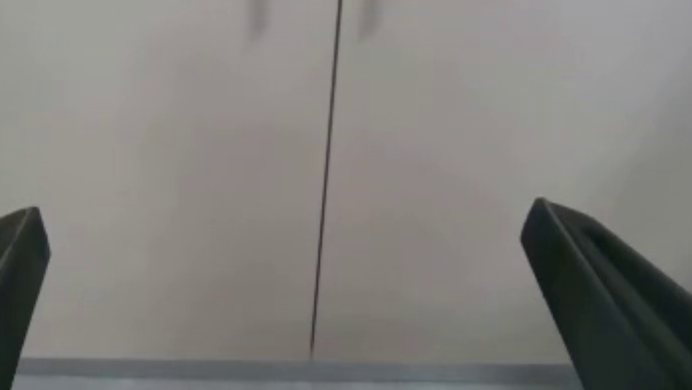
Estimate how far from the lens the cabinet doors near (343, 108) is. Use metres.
approximately 0.481 metres

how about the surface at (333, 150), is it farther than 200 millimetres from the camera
yes

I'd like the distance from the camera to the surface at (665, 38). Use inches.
approximately 19.0 inches

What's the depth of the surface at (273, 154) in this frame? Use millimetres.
approximately 498 millimetres

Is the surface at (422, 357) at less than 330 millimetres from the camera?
no

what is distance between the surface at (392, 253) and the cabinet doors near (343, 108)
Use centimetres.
approximately 15.6 centimetres

